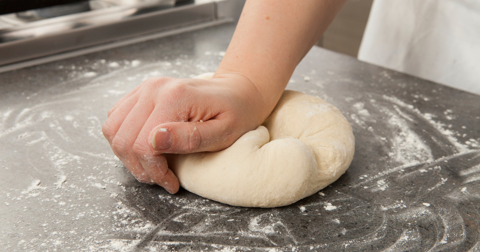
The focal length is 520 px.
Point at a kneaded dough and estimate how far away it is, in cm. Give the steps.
Location: (274, 157)
Edge pixels: (184, 187), (351, 129)
Size in the image = sqrt((351 - 184)^2 + (187 - 129)^2) = 177 px
Actual size ≈ 18.5 cm
Depth = focal length * actual size / size in the image = 520 * 18.5 / 177 = 54.4 cm
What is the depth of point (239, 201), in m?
0.519
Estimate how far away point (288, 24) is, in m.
0.593
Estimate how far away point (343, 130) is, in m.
0.590
